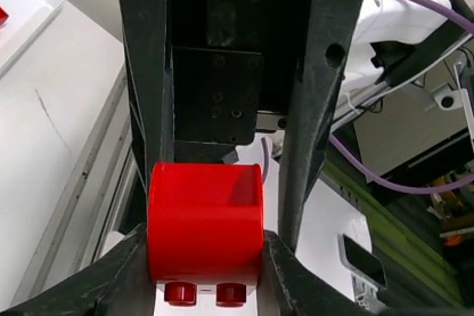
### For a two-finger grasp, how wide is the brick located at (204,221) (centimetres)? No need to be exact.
About 3 centimetres

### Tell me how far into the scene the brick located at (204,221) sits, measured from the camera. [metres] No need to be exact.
About 0.12 metres

